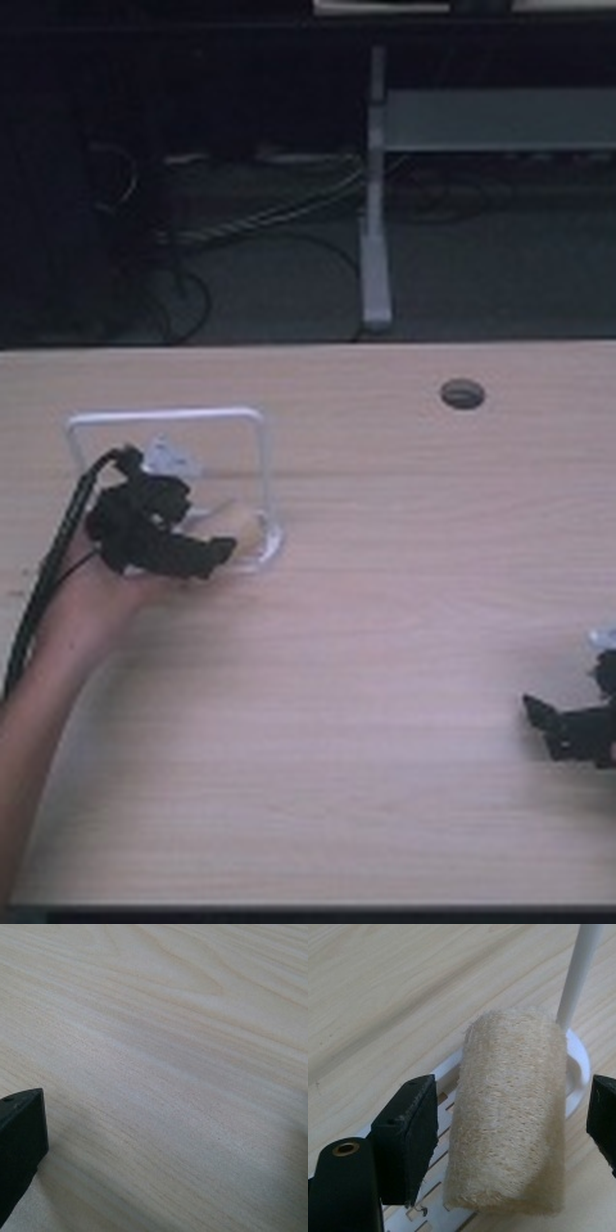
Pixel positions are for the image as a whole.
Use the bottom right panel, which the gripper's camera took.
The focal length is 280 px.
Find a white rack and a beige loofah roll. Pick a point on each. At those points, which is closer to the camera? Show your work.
White rack: at (578, 1062), depth ≈ 14.6 cm
Beige loofah roll: at (508, 1117), depth ≈ 9.8 cm
Depths: 9.8 < 14.6
Answer: beige loofah roll
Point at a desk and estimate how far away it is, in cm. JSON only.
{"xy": [313, 1001], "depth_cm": 19.0}
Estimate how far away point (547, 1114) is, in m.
0.102
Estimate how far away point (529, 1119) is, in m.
0.099
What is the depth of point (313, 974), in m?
0.200
